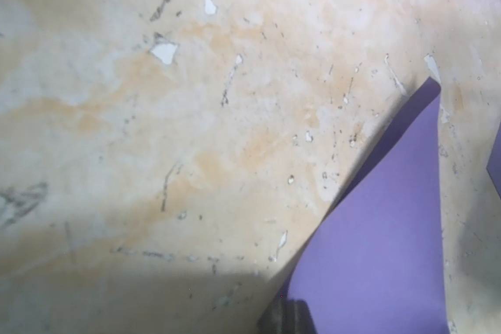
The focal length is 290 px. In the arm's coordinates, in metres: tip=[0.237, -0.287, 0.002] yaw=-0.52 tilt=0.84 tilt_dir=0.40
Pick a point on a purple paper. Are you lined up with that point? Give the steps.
Purple paper: pixel (367, 279)
Going straight down, the gripper lands at: (286, 310)
Error right in the image ~ 0.032 m
Error up in the image ~ 0.006 m
Image right, in the arm's axes = (cos(yaw), sin(yaw)) = (cos(-0.52), sin(-0.52)) = (0.868, -0.497)
Image up, in the arm's axes = (-sin(yaw), cos(yaw)) = (0.497, 0.868)
Move = error right * image right + error up * image up = 0.032 * (0.868, -0.497) + 0.006 * (0.497, 0.868) = (0.031, -0.011) m
New position = tip + move = (0.237, -0.287) + (0.031, -0.011) = (0.268, -0.298) m
Length of the move = sqrt(0.031**2 + (-0.011)**2) = 0.033 m
Lined up (within 0.02 m)? 0.033 >= 0.02, so no
